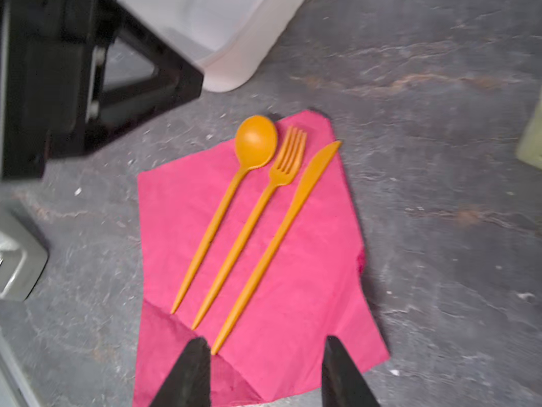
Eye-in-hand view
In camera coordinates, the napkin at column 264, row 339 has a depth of 0.272 metres.
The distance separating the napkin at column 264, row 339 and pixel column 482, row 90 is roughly 0.244 metres.
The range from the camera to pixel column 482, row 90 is 0.262 metres.
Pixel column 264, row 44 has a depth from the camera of 0.313 metres.
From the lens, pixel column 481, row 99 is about 0.261 metres away.
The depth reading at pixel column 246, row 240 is 0.293 metres.
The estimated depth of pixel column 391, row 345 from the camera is 0.248 metres.
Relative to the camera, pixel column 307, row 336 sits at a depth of 0.261 metres.
